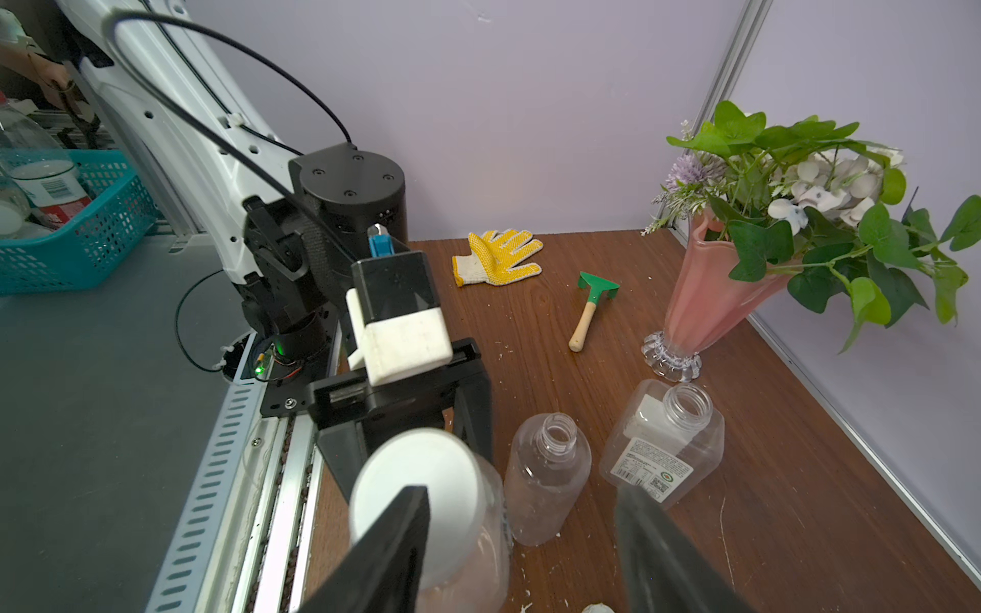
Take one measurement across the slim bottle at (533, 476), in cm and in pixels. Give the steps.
Real size ≈ 6.6 cm
Edge pixels: (505, 471), (583, 487)
Apparent size = √((583 − 505)² + (487 − 471)²) = 80 px
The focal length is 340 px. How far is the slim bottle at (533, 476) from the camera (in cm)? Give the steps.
Depth = focal length × real size ÷ apparent size = 340 × 6.6 ÷ 80 = 28.1 cm
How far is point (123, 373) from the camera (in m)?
0.46
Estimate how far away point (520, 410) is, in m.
0.48
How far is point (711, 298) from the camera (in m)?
0.42
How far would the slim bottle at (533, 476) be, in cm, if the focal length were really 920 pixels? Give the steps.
Depth = focal length × real size ÷ apparent size = 920 × 6.6 ÷ 80 = 75.9 cm
